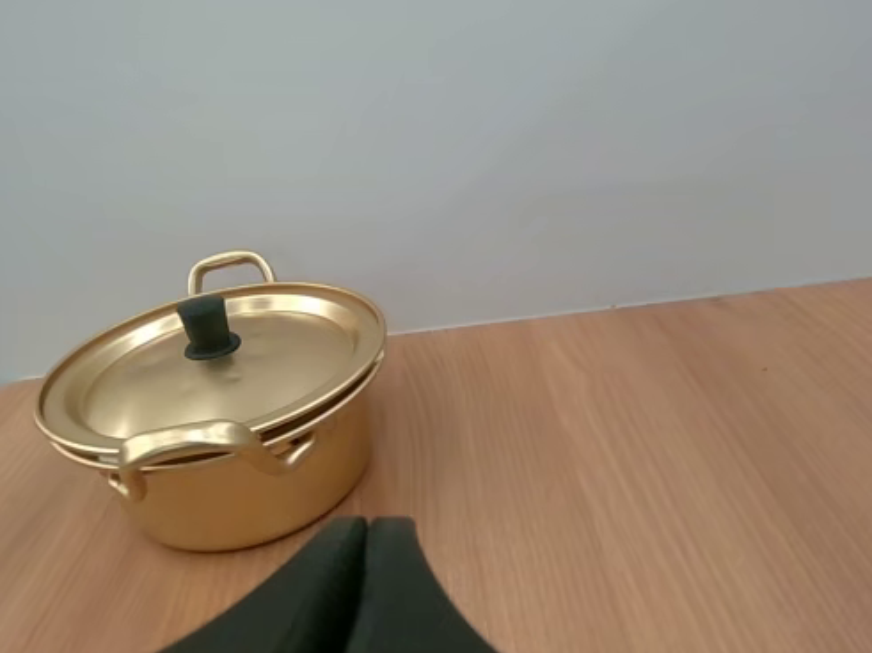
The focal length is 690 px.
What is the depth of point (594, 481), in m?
0.34
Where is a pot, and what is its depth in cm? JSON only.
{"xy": [229, 469], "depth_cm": 28.9}
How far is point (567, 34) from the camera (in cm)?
40.8
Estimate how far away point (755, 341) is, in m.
0.43
